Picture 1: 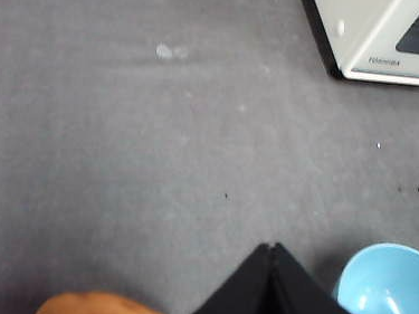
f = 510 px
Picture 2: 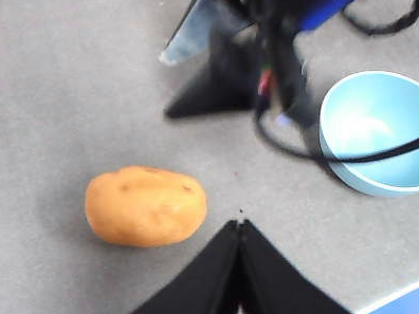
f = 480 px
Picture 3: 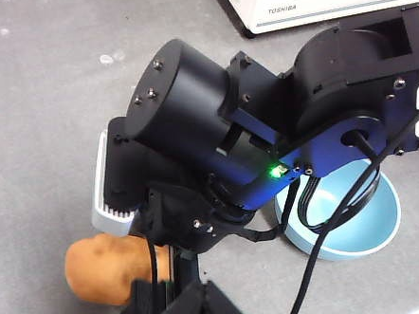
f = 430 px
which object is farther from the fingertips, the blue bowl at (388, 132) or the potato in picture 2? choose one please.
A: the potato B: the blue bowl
B
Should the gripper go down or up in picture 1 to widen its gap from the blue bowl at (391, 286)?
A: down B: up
B
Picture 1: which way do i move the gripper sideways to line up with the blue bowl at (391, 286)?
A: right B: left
A
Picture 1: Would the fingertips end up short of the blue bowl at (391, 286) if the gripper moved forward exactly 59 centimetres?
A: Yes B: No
B
